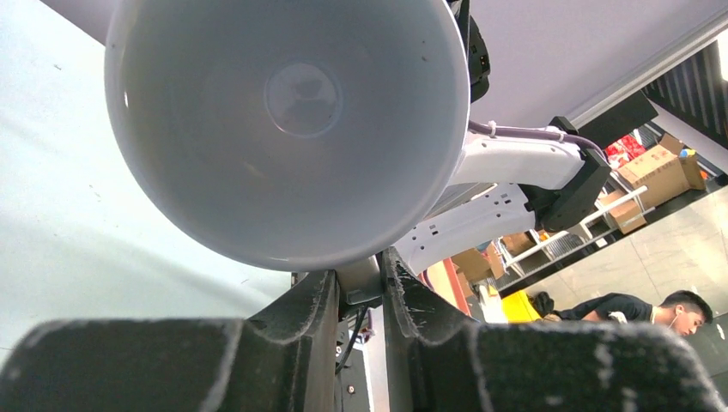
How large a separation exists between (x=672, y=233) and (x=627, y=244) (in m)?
0.340

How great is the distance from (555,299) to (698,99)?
6.700 ft

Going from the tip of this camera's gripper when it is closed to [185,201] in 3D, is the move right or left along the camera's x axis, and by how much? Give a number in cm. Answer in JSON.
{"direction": "left", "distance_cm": 4.9}

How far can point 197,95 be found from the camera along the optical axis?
106mm

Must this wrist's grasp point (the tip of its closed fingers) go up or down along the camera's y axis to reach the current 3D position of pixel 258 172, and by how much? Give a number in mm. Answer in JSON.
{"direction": "up", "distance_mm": 30}

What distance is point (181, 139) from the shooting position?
104mm

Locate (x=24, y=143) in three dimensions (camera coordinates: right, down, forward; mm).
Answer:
(-340, -62, 363)

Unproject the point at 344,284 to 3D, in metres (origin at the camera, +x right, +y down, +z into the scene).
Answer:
(-0.007, 0.026, 0.121)

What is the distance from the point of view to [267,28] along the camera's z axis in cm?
10.7

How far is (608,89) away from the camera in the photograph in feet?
2.374

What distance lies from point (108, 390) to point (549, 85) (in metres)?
0.822

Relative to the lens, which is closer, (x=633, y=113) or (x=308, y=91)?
(x=308, y=91)

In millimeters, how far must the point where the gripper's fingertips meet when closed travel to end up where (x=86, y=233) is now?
347

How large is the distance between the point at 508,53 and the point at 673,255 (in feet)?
11.437

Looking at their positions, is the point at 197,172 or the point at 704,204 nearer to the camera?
the point at 197,172

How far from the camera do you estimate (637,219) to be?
3.300 m

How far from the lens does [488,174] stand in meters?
0.397

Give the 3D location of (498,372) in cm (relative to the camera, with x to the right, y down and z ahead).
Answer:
(1.1, 1.4, 3.1)

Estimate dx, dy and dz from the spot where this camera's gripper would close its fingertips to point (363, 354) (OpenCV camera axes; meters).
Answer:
(-0.003, 0.215, 0.436)

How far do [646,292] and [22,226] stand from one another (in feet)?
13.099

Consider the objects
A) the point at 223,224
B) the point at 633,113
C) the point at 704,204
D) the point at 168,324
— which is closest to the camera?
the point at 168,324

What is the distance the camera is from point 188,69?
0.335 feet

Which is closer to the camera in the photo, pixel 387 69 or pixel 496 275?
pixel 387 69

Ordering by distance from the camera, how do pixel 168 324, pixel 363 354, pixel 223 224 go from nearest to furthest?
1. pixel 168 324
2. pixel 223 224
3. pixel 363 354

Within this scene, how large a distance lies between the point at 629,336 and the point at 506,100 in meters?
0.772

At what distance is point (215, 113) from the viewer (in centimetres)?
11.1

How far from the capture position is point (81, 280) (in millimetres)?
333
